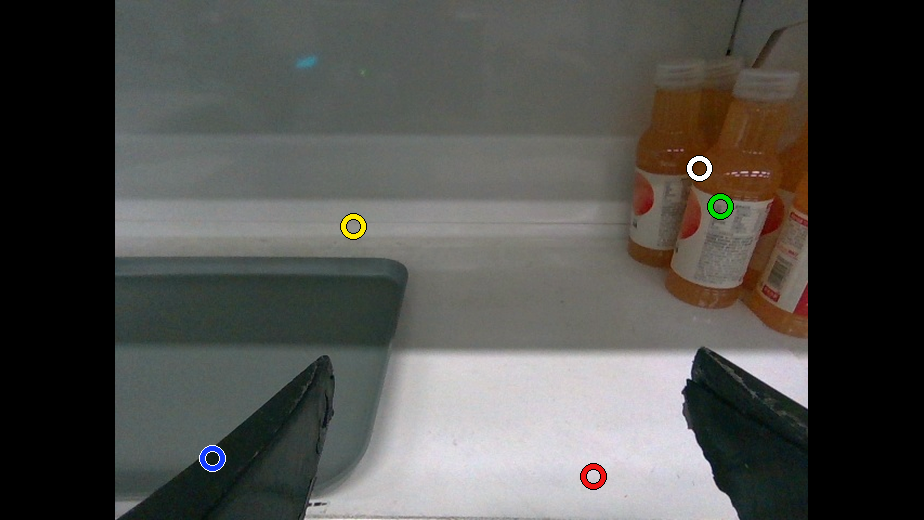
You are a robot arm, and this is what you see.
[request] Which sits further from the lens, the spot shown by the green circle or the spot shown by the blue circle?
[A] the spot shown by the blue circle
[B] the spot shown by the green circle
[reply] B
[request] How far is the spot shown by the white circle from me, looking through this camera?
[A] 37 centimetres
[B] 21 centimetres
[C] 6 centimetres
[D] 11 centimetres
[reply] A
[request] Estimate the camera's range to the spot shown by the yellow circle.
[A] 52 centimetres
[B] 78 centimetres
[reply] A
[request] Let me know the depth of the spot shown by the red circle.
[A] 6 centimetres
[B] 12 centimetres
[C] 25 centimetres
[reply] C
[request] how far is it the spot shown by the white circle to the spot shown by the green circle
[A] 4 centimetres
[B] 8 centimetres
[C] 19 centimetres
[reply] A
